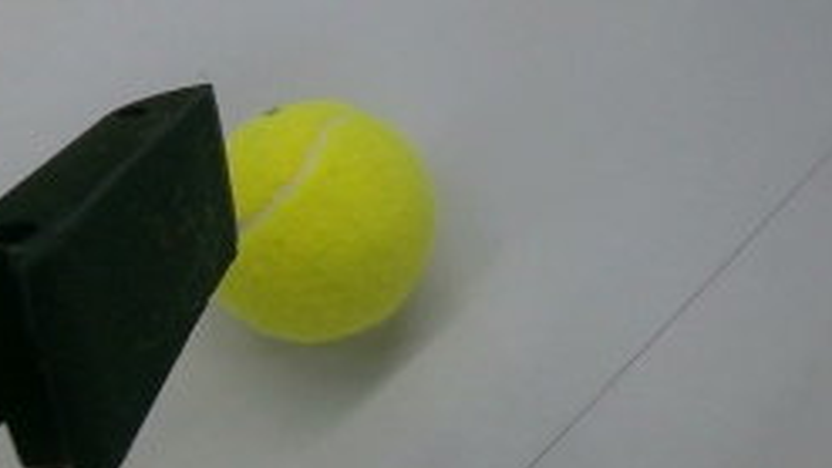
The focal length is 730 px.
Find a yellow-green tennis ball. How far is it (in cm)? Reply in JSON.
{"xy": [335, 210], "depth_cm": 17.9}
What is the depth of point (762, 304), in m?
0.253
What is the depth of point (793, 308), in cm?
25.5
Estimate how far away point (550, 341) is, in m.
0.232
